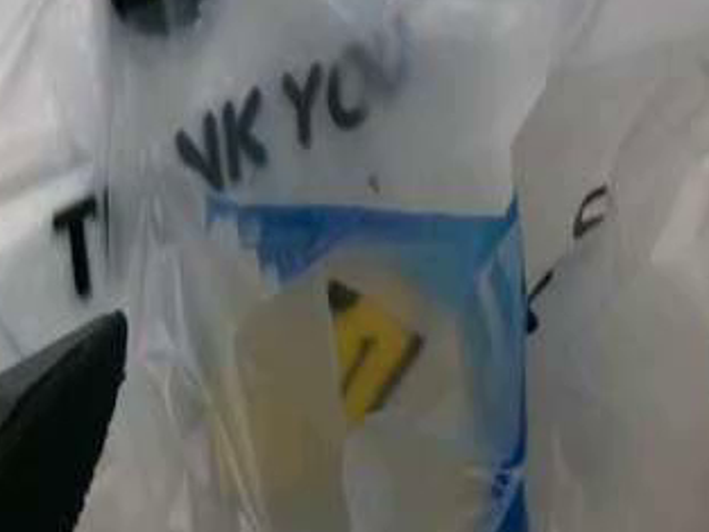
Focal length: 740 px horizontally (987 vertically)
which of pixel 132,216 and pixel 352,179 does the camera see from farther away
Answer in a sentence.
Seen from the camera, of pixel 132,216 and pixel 352,179 the further one is pixel 352,179.

Would you say pixel 62,136 is behind pixel 315,123, depth-wise, from the camera's view?
no

Find the depth of pixel 184,222. Answer in cm. Answer in a sentence.
Measured from the camera, pixel 184,222 is 28.8 cm away.

Next, the distance between pixel 184,222 and pixel 132,216. Answer in cm. Answer in a sentence.
The vector from pixel 184,222 to pixel 132,216 has a length of 2.3 cm.

Give the depth of pixel 14,234 relative to the camera. Answer in cm. Answer in a sentence.
The camera sees pixel 14,234 at a depth of 24.8 cm.

